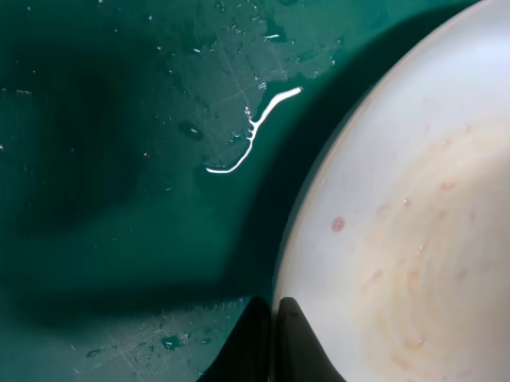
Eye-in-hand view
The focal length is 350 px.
Q: Left/right offset of the plate at (441, 212) with respect to the end effector in mm? Use a full sentence.
A: The off-center distance of the plate at (441, 212) from the gripper centerline is 58 mm to the right.
Q: If we only count the gripper's forward direction, how far is the plate at (441, 212) from the fingertips in mm? Use a full sentence.
A: Along the gripper's pointing direction, the plate at (441, 212) lies ahead of the fingertips by 31 mm.
Q: How much should the hand move up or down, in its own frame, to line up with the plate at (441, 212) in mm? Use a full sentence.
A: To bring the jaws onto the plate at (441, 212) vertically in the wrist view, the gripper should travel 14 mm up.
